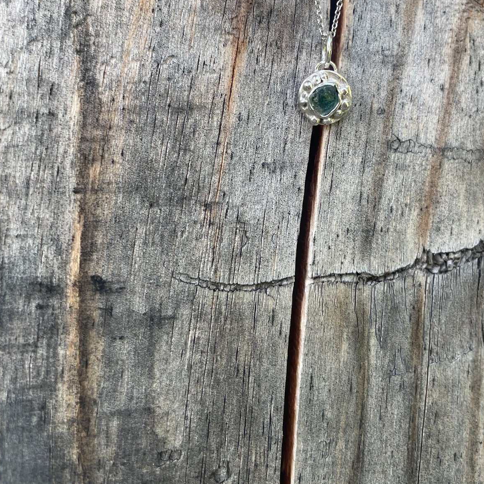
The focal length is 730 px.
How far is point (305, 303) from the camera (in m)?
0.146
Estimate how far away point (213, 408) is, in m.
0.142
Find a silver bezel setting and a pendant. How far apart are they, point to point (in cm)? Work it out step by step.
Silver bezel setting: at (321, 81), depth ~ 14.1 cm
Pendant: at (325, 91), depth ~ 14.0 cm
Difference across the image ~ 0.2 cm
Depth difference = 14.1 - 14.0 = 0.1 cm
Distance = sqrt(difference across the image**2 + depth difference**2) = sqrt(0.2**2 + 0.1**2) = 0.2 cm
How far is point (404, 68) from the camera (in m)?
0.151
